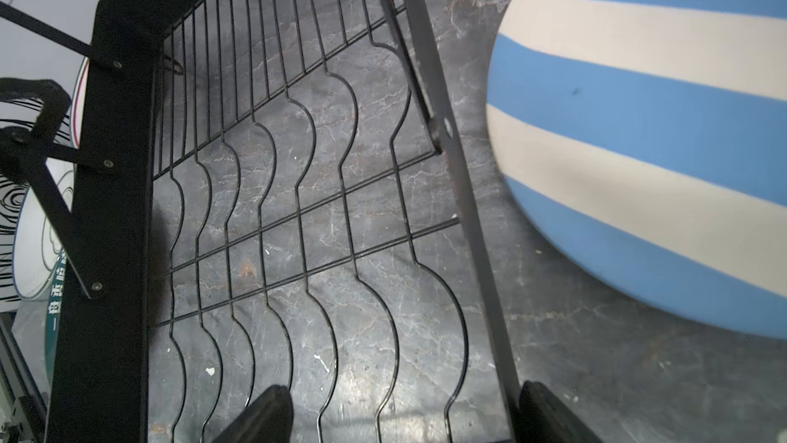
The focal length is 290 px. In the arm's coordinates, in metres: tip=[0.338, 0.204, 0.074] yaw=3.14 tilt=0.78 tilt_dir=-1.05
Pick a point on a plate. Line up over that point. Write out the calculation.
Plate: pixel (658, 81)
Spot straight below the gripper: (460, 361)
Gap right in the image ~ 0.096 m
Gap up in the image ~ 0.118 m
Image right, in the arm's axes = (cos(yaw), sin(yaw)) = (cos(3.14), sin(3.14)) = (-1.000, 0.002)
Image up, in the arm's axes = (-sin(yaw), cos(yaw)) = (-0.002, -1.000)
Move = gap right * image right + gap up * image up = 0.096 * (-1.000, 0.002) + 0.118 * (-0.002, -1.000) = (-0.096, -0.118) m
New position = tip + move = (0.338, 0.204) + (-0.096, -0.118) = (0.242, 0.086) m
Distance to move = sqrt((-0.096)**2 + (-0.118)**2) = 0.152 m
Lined up before the move (within 0.02 m)? 0.152 >= 0.02, so no
